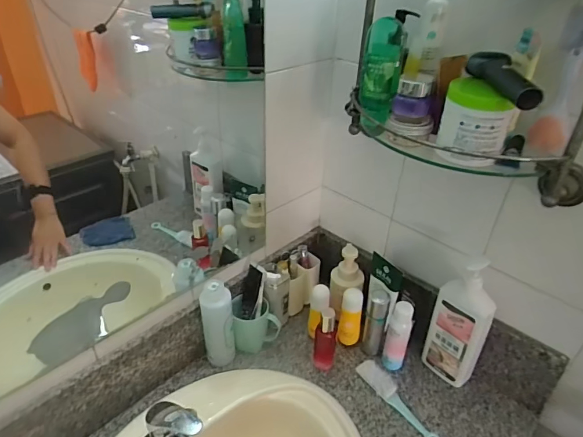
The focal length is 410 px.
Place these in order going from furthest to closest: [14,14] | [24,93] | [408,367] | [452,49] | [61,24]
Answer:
[24,93] > [14,14] > [61,24] > [408,367] > [452,49]

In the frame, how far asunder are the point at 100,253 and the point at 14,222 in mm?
260

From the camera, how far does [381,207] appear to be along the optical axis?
2.929 feet

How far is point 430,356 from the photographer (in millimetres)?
853

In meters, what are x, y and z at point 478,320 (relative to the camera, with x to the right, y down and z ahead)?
(0.342, 0.186, 0.744)

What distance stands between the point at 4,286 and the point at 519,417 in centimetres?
119.8

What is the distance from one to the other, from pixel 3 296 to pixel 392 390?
3.052 ft

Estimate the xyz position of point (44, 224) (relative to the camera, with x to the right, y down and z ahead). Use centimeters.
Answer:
(-66.9, 1.7, 110.5)

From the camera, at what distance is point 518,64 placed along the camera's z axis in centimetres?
54.4

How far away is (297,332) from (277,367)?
0.11 m

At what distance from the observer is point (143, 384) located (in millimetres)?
792

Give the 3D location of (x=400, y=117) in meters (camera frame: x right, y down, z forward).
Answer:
(0.165, -0.153, 0.617)

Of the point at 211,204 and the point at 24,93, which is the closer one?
the point at 211,204

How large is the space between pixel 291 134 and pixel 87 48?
982 millimetres

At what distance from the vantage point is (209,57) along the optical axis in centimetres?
88.5

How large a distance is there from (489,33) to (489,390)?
0.67 metres

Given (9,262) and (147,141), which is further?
(147,141)

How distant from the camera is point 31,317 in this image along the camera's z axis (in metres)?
0.99

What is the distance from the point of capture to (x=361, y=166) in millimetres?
903

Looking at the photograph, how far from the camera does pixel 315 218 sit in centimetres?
104.6

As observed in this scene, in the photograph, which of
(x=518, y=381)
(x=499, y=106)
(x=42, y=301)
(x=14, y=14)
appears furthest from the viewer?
(x=14, y=14)

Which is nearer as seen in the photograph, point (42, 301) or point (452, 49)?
point (452, 49)

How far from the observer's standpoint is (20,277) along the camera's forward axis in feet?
3.43
